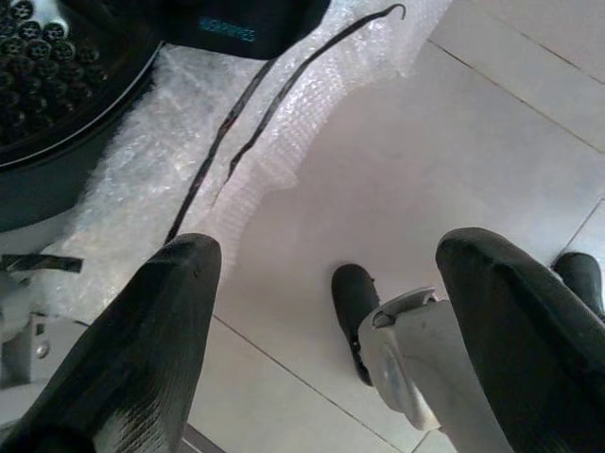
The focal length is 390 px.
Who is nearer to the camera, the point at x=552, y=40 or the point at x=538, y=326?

Looks like the point at x=538, y=326.

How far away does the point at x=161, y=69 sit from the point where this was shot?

The point at x=161, y=69 sits about 280 mm away.

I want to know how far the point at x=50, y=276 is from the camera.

254 mm, roughly.

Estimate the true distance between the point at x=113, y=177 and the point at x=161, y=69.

The distance is about 87 mm.

